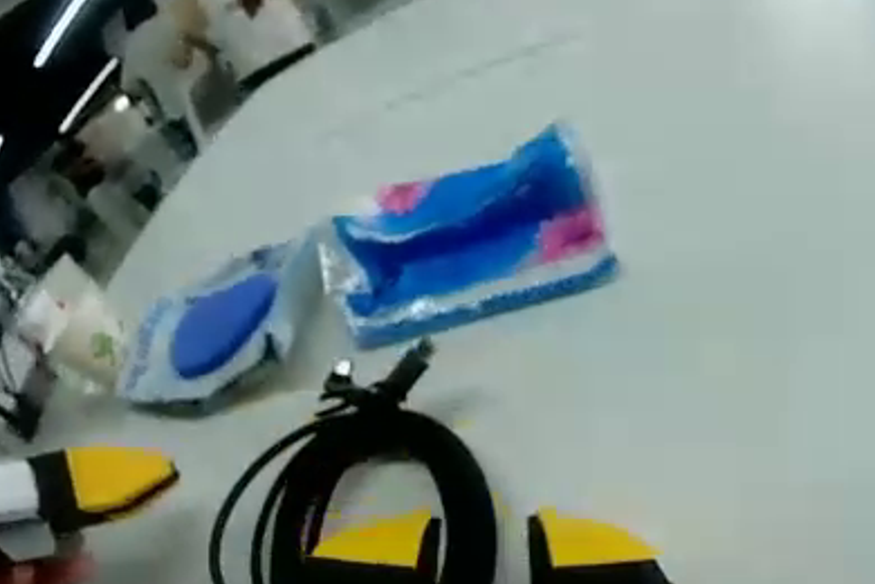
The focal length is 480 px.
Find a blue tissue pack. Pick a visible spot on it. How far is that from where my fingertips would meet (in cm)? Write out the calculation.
Where the fingertips would meet: pixel (509, 482), depth ≈ 12.8 cm
Blue tissue pack: pixel (452, 250), depth ≈ 22.1 cm
Forward = object depth - fingertip depth = 22.1 - 12.8 = 9.3 cm
Right of the fingertips ≈ -2.0 cm
Down from the fingertips ≈ -7.3 cm
Straight-line distance = √(forward² + right² + down²) = √(9.3² + (-2.0)² + (-7.3)²) = 12.0 cm
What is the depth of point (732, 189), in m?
0.181
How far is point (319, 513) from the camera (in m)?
0.164
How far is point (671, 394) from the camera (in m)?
0.139
